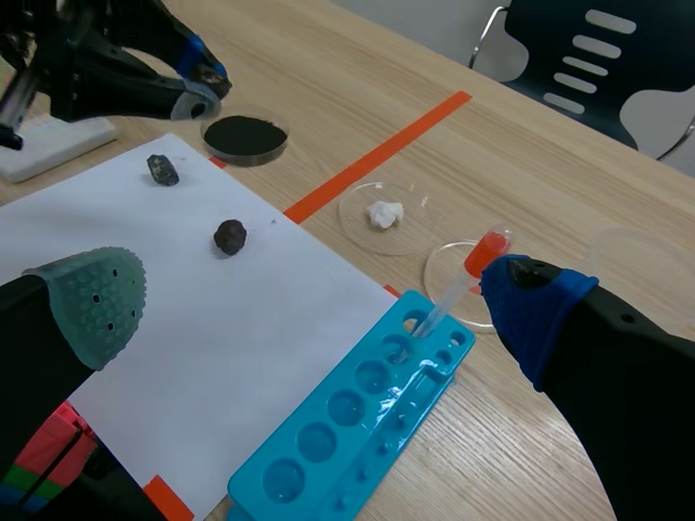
**Question:** How far away from the viewer does pixel <124, 435> sit (centimeters)?
**Answer:** Looks like 26.0 centimetres.

**Question:** What distance is pixel <85, 134> from the camera at (centimeters)?
**Answer:** The depth is 40.3 centimetres.

**Question:** Which one is deeper in the image, pixel <518, 308> or pixel <329, 216>?
**Answer:** Looks like pixel <329, 216>.

**Question:** What's the range from the camera to pixel <258, 175> (centimeters)?
**Answer:** Its depth is about 41.3 centimetres.

